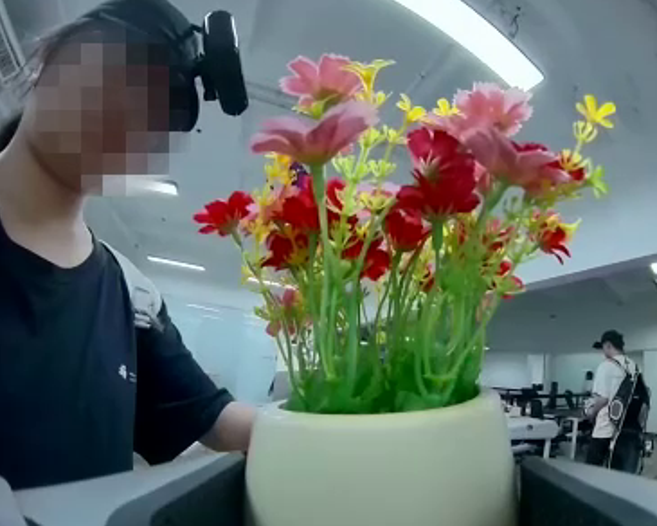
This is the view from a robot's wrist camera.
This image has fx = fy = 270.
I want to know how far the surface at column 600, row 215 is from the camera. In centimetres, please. 165.2cm.
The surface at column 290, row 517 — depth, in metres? 0.058m.
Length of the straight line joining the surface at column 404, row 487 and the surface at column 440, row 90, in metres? 2.707m.
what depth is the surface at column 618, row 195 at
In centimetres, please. 151.4cm.
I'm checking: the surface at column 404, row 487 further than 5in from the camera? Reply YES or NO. NO.
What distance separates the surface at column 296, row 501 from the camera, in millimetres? 59mm.
